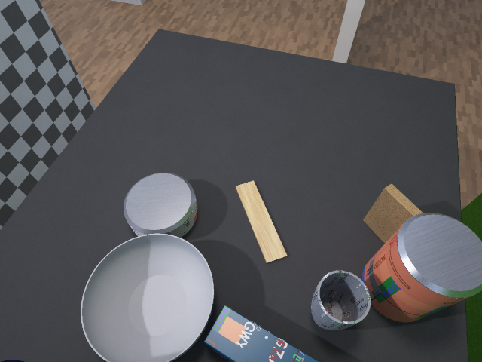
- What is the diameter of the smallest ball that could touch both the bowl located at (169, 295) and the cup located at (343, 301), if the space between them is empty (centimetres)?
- About 9.5 cm.
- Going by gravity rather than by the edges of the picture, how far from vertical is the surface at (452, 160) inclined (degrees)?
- About 90 deg.
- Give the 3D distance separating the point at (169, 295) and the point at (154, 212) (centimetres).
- About 9.4 cm.
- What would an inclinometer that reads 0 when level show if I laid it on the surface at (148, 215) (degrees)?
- About 0 deg.
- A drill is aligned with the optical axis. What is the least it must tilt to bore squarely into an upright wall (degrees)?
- About 57 deg.
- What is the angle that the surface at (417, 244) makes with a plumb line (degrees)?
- About 90 deg.
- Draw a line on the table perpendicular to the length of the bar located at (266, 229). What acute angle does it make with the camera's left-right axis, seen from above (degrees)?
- About 18 deg.
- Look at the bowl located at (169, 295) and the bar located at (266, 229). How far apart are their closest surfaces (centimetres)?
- About 7.0 cm.
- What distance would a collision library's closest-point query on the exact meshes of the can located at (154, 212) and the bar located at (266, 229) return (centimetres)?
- About 5.5 cm.
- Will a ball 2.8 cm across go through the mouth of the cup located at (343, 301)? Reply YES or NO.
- YES.
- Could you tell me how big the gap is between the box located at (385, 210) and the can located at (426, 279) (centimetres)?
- About 0.4 cm.
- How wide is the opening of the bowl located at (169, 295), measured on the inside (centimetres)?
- About 12.6 cm.
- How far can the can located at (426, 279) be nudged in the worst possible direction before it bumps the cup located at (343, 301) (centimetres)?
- About 2.4 cm.
